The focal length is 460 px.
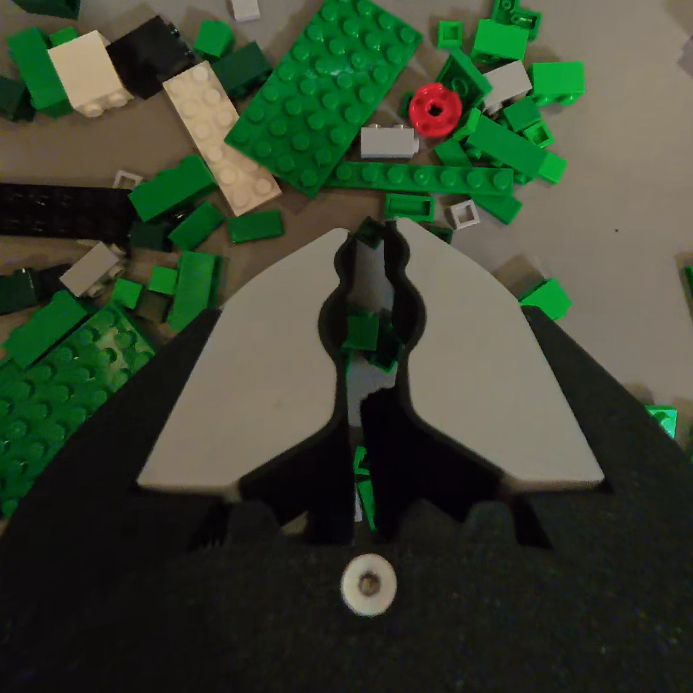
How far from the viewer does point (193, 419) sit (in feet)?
0.25

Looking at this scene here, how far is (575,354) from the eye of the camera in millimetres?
82

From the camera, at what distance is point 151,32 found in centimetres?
12.9

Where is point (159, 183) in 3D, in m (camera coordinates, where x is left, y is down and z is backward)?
(0.056, -0.050, -0.136)

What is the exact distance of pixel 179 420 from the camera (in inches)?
3.04

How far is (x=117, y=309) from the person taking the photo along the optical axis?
0.467ft

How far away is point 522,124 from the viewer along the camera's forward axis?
0.13 m

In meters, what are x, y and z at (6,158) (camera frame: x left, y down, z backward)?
(0.106, -0.061, -0.144)

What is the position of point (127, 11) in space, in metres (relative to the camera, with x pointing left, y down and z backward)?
(0.070, -0.109, -0.136)

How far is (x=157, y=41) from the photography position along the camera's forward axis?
12.9 centimetres

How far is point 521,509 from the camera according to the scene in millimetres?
65

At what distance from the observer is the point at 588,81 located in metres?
0.13

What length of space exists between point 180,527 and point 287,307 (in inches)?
1.75
